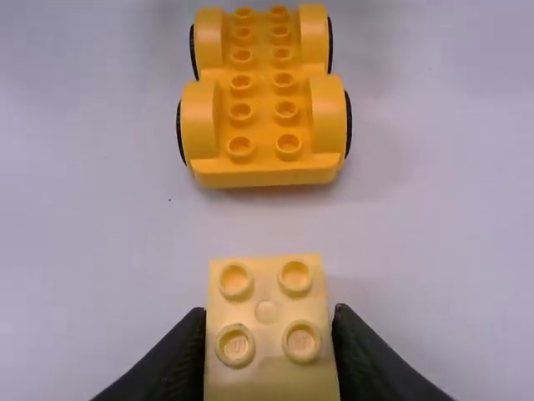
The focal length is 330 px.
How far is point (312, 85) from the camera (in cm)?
11.2
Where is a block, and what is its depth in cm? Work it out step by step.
Location: (269, 350)
Edge pixels: (206, 327), (329, 327)
Size in pixels = 329 − 206 = 123 px
Actual size ≈ 3.2 cm
Depth = focal length × actual size / size in pixels = 330 × 3.2 / 123 = 8.6 cm
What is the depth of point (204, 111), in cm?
10.7
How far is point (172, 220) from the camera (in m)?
0.123
